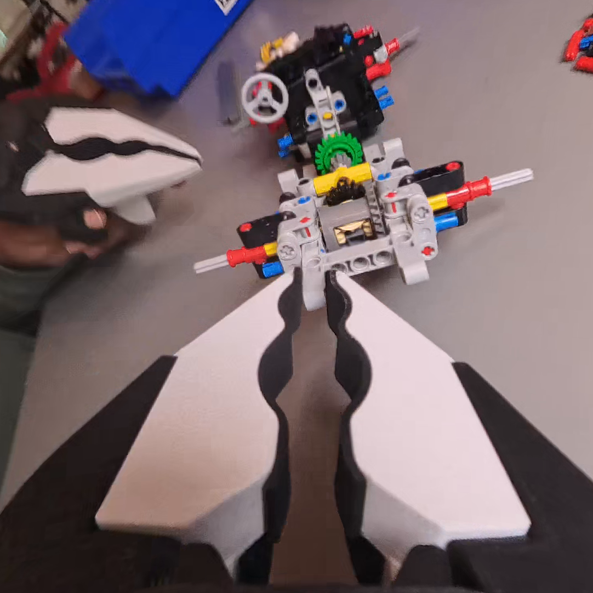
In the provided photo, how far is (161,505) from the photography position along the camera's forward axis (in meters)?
0.066

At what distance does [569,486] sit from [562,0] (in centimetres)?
25.5

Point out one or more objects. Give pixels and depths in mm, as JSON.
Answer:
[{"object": "chassis", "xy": [351, 211], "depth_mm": 170}]

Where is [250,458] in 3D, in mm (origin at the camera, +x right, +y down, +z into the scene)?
(-8, 27, 72)

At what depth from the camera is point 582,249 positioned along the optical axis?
156mm

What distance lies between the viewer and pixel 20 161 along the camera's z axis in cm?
27.9

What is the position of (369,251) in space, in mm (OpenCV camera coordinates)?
(25, -15, 152)

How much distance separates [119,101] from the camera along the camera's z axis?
69.4cm

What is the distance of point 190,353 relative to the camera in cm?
9.7

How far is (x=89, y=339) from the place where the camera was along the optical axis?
1.204ft

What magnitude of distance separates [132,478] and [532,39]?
0.864 feet

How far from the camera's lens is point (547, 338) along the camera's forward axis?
0.148m

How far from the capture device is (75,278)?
0.452 metres

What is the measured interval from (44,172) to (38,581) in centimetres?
26.6
